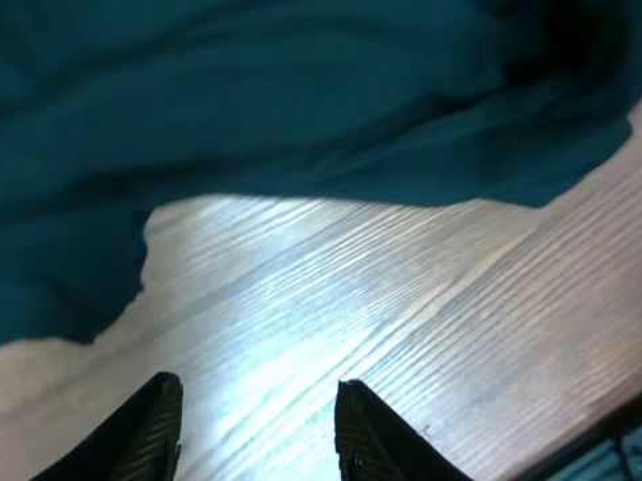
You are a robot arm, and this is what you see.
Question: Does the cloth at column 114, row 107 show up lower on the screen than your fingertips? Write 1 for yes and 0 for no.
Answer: 0

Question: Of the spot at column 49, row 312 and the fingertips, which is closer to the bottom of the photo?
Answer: the fingertips

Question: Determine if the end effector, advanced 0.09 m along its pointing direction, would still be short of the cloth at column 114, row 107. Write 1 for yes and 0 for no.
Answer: 1

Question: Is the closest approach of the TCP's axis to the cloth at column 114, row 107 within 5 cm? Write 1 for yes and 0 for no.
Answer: 0

